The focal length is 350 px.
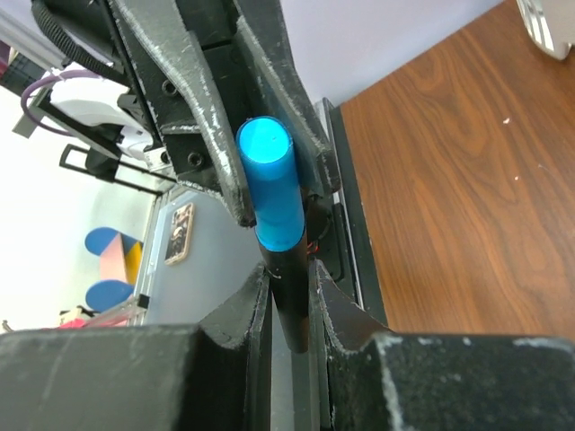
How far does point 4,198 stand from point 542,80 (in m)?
2.58

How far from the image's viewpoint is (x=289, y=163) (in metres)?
0.10

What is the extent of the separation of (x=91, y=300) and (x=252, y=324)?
2005 millimetres

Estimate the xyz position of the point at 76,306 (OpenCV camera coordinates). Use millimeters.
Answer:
(-1294, 509, 2077)

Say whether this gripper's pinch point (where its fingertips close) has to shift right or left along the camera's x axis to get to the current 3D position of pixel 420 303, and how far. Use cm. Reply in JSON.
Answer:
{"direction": "right", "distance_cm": 15.0}

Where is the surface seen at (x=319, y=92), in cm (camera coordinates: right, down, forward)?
(4.9, -25.6, 70.5)

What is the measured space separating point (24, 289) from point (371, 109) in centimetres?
220.0

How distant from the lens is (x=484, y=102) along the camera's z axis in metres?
0.48

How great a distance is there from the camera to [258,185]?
9.6 centimetres

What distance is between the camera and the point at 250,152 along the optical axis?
91mm

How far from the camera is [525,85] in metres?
0.45

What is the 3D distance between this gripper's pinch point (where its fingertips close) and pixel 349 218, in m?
0.41

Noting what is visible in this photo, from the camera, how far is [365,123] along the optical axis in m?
0.61

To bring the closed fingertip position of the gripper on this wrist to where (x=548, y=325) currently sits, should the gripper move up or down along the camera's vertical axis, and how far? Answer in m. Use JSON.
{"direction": "down", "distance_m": 0.080}

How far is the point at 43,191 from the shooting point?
220.9cm

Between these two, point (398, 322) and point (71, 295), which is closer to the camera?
point (398, 322)

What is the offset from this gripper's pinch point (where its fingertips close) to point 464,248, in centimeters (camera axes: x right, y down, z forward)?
(20.0, 1.4, 26.2)

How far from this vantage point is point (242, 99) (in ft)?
0.49

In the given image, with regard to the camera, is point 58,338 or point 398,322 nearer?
point 58,338

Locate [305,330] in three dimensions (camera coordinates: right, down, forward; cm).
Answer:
(0.5, 4.6, 14.7)

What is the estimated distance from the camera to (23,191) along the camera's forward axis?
2.13 meters

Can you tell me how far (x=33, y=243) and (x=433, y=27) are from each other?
236.0cm

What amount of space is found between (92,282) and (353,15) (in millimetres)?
2241

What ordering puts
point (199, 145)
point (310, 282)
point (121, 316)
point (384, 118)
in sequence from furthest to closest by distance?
point (121, 316) > point (384, 118) > point (199, 145) > point (310, 282)

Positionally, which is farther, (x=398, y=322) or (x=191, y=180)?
(x=398, y=322)

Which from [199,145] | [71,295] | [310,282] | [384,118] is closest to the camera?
[310,282]

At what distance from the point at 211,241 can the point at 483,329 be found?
0.73 m
